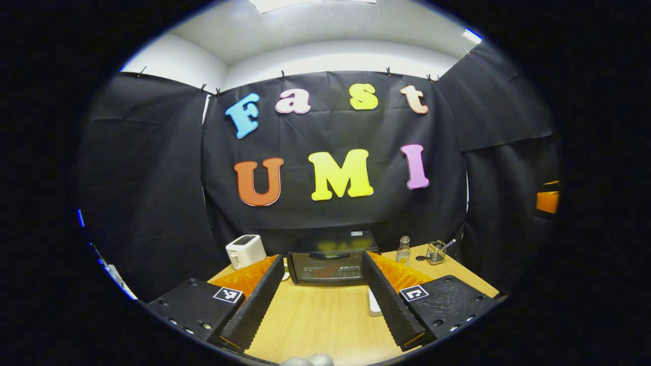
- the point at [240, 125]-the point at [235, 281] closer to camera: the point at [235, 281]
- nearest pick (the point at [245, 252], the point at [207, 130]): the point at [245, 252]
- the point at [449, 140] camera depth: 789 millimetres
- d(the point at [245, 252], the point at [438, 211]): 1071 millimetres
